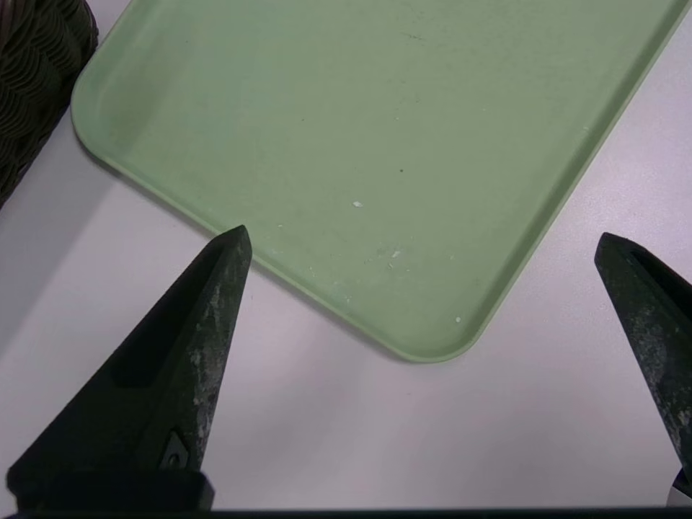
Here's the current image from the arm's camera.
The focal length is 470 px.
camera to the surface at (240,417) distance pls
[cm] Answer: 27.3 centimetres.
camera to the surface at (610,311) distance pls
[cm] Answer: 25.4 centimetres.
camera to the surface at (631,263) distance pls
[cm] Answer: 9.8 centimetres.
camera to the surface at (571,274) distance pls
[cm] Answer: 25.7 centimetres.
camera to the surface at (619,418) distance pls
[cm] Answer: 25.1 centimetres.
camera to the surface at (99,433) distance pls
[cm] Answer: 6.9 centimetres.
